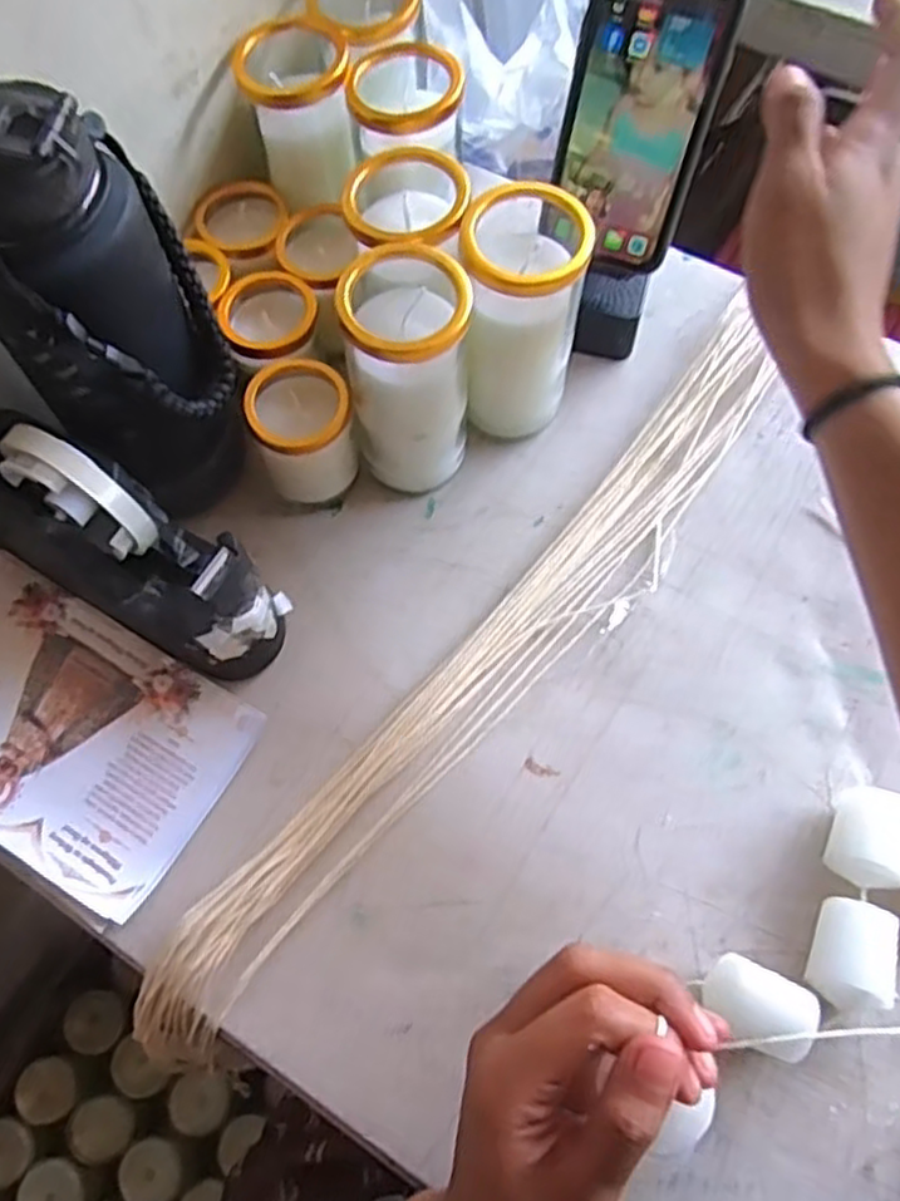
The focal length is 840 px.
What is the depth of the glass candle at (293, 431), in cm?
51.5
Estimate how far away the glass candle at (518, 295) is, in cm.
49.7
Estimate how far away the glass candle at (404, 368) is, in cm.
48.7
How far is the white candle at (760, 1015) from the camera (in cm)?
40.9
